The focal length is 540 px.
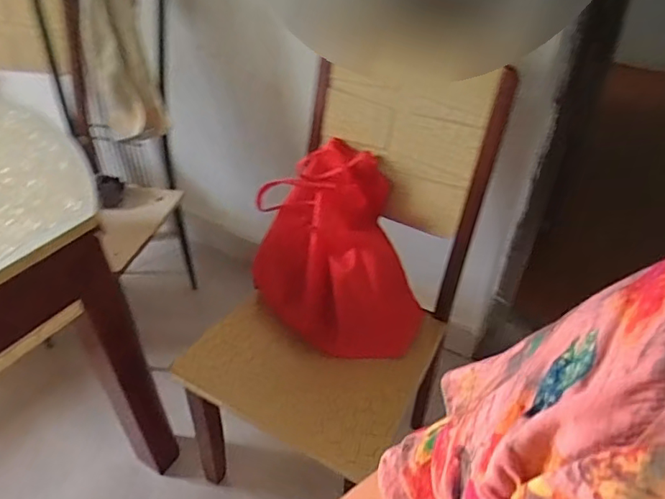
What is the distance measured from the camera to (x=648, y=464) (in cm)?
16.9

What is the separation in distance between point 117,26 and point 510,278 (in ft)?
4.221

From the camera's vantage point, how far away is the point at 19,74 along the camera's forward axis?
1717 millimetres

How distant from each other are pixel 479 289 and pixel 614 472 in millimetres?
1442

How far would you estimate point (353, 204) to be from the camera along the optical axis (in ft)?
3.364

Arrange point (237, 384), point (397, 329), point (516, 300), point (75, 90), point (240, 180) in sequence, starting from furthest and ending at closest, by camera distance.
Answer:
point (240, 180), point (516, 300), point (75, 90), point (397, 329), point (237, 384)

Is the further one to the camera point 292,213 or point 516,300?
point 516,300

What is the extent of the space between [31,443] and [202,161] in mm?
999

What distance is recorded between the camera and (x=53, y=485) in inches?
48.39

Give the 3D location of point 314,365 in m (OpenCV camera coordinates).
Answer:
(-0.033, 0.216, 0.999)

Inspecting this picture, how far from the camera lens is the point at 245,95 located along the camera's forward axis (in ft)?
5.203

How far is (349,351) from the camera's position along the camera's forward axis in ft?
3.604

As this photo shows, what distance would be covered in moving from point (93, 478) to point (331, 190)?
0.874 metres

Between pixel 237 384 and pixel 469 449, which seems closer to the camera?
pixel 469 449

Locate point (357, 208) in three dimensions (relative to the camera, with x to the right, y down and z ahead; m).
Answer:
(0.048, -0.079, 1.024)

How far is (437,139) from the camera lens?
3.286ft

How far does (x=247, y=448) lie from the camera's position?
131.0 centimetres

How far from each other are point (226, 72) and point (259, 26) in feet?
0.875

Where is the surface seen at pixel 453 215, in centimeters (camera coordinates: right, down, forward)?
(24.1, -6.8, 106.5)

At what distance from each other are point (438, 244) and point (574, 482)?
0.938 meters

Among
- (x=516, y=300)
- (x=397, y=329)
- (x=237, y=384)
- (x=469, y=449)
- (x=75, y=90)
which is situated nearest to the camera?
(x=469, y=449)

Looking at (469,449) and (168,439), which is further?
(168,439)

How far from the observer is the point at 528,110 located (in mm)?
1181
